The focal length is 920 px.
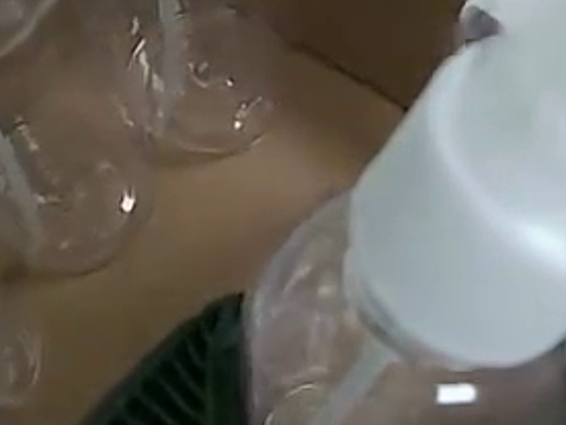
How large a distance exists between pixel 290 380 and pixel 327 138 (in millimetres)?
111

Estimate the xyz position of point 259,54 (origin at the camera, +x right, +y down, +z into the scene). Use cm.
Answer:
(-0.5, -3.8, 22.4)

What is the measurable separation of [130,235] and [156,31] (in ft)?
0.153

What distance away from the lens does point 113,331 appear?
0.211 metres

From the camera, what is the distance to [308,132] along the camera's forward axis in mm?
229

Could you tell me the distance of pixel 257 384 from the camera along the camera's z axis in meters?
0.126

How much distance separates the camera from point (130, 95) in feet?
0.715

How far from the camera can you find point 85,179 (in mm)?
219

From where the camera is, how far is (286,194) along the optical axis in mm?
222

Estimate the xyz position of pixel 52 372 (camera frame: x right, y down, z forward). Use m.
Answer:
(-0.049, 0.034, 0.208)

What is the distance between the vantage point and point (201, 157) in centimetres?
22.7

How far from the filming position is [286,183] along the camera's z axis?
223 millimetres

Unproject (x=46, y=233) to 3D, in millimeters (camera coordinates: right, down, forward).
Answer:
(-52, 5, 215)

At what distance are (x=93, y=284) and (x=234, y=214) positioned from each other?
0.035 meters

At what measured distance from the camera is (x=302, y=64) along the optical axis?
0.235 meters
